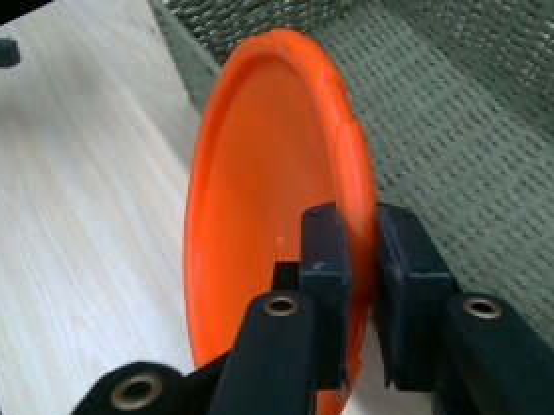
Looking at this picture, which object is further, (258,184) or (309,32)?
(309,32)

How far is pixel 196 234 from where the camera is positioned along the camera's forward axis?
0.246 metres

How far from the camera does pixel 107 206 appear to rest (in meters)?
0.392

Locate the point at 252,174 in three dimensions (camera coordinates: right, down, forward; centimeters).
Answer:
(-1.2, -1.6, 21.3)

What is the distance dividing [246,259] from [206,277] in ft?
0.110

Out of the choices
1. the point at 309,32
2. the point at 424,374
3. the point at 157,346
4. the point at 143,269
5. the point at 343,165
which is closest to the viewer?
the point at 424,374

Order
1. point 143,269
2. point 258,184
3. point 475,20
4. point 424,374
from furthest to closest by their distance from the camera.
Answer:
point 475,20 > point 143,269 > point 258,184 > point 424,374

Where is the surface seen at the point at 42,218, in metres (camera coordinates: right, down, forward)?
(-0.206, 0.010, 0.396)

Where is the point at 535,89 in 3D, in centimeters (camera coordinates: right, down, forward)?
(23.7, -10.8, 37.4)

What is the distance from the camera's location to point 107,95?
45.0cm

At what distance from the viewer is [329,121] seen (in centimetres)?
10.0

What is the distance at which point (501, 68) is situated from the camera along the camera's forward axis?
39.7cm

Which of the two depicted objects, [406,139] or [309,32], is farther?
[309,32]

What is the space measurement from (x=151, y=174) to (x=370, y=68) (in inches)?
9.19

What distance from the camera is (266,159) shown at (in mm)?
201

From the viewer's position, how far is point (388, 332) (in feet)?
0.259

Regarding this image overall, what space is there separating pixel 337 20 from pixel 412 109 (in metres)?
0.136

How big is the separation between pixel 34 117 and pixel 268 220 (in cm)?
35.3

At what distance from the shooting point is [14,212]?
1.319 feet

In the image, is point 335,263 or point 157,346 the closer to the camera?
point 335,263

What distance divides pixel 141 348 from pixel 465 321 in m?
0.312

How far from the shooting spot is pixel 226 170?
9.05 inches

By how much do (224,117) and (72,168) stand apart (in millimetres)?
254
